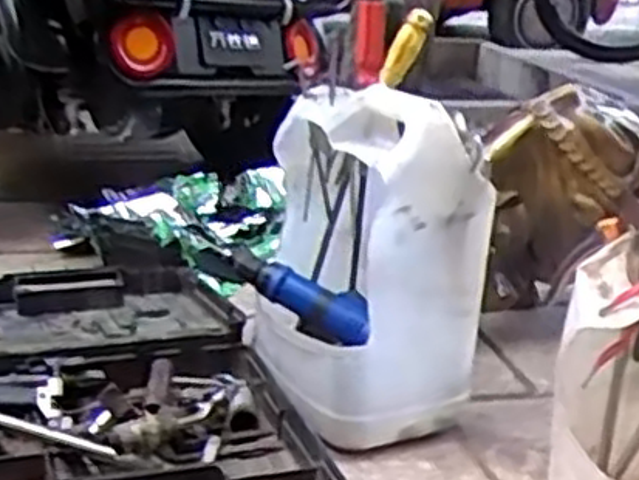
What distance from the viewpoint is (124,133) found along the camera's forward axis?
4.995 feet

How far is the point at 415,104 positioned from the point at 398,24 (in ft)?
0.416

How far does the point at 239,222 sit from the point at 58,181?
0.390 metres

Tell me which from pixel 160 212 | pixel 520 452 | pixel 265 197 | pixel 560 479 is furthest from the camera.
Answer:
pixel 265 197

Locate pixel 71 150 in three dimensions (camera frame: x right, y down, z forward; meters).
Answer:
(-0.407, -0.146, 1.628)

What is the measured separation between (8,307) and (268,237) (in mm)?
425

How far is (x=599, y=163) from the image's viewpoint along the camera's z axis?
1214mm

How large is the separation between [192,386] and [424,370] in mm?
234

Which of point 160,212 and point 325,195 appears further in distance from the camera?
point 160,212

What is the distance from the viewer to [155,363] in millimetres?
1014

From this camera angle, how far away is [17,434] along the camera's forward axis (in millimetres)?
901

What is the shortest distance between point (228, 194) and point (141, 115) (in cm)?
21.2

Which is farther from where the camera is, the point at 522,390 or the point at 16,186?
the point at 16,186

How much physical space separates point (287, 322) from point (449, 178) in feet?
0.827

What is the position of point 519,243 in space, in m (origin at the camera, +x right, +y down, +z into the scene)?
(0.235, 0.004, 1.189)

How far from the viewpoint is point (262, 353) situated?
107.6cm

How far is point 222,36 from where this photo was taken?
146.7cm

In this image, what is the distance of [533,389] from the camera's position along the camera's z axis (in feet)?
3.892

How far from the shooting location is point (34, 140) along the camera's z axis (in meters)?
1.553

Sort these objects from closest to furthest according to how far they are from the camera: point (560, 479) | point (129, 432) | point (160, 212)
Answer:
1. point (560, 479)
2. point (129, 432)
3. point (160, 212)

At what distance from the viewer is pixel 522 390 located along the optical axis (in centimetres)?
117.2

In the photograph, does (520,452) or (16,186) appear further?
(16,186)

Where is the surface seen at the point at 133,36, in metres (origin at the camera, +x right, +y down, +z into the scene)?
(-0.251, -0.275, 1.343)
